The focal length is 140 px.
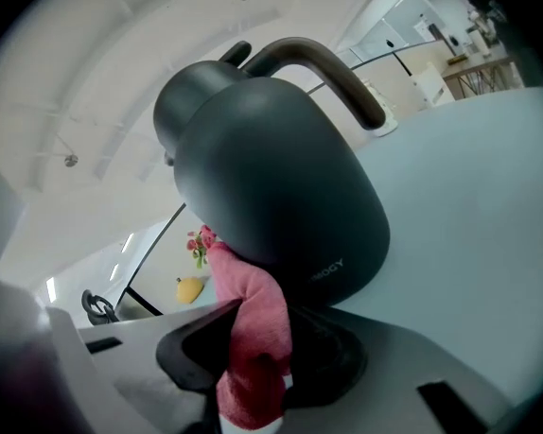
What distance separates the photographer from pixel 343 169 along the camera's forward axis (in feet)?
0.258

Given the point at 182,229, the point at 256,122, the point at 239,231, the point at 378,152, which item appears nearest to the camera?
the point at 256,122

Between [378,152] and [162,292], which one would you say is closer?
[378,152]

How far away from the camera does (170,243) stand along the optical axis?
1.431ft

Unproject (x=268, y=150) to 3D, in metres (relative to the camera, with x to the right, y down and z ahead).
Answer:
(-0.001, -0.033, 0.067)

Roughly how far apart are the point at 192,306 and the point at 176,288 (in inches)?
7.57

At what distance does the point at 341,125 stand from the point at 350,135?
0.151ft

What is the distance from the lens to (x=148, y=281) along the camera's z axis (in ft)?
1.496

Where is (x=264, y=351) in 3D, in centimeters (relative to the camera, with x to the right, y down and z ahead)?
(-0.3, 8.0, 6.4)

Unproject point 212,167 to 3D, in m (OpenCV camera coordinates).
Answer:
(-0.032, -0.028, 0.073)

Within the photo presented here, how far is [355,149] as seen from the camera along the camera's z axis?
414mm

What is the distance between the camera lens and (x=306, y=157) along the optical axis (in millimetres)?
70

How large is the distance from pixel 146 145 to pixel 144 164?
56.2 centimetres

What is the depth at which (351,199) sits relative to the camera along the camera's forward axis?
0.081 m

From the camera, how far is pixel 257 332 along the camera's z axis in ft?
0.229

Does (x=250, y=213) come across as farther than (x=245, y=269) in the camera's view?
No

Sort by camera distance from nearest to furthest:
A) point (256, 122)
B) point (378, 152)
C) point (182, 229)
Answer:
point (256, 122) < point (378, 152) < point (182, 229)

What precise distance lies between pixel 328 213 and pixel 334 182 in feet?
0.059

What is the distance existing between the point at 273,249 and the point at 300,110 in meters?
0.081

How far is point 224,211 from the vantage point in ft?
0.276

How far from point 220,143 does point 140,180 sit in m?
4.830

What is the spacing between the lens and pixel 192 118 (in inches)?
2.81
